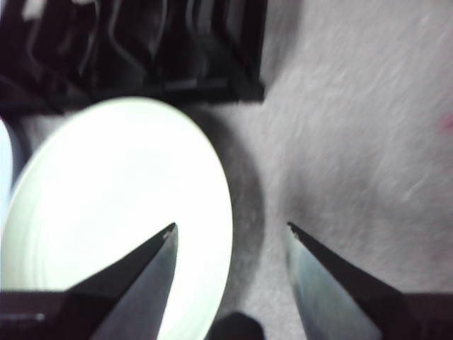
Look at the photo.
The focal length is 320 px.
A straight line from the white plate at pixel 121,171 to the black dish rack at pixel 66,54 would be 97 mm long.
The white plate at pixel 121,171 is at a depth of 261 mm.
